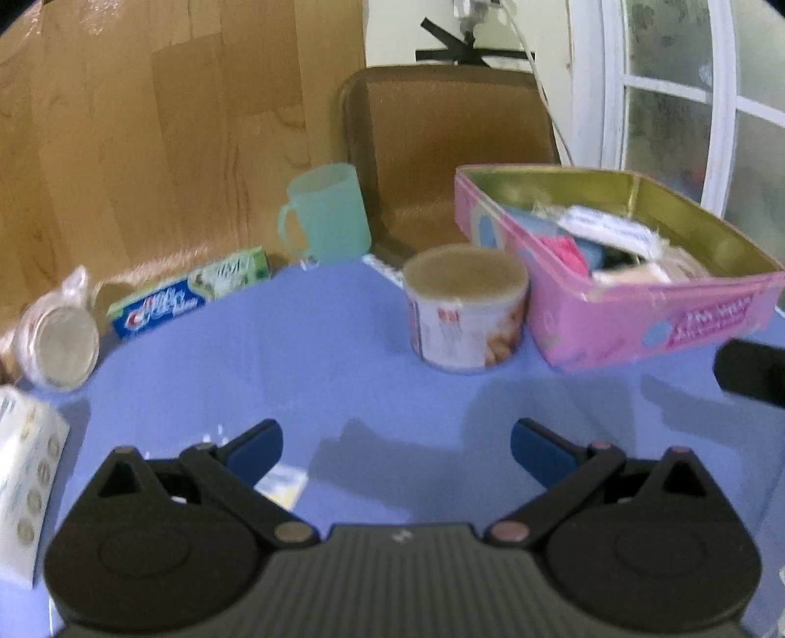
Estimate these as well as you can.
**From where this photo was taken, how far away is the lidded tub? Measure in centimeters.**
21.1

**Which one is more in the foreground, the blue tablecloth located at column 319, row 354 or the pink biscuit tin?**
pink biscuit tin

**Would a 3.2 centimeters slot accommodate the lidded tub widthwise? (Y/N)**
N

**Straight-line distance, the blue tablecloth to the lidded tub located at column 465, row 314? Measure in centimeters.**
11.6

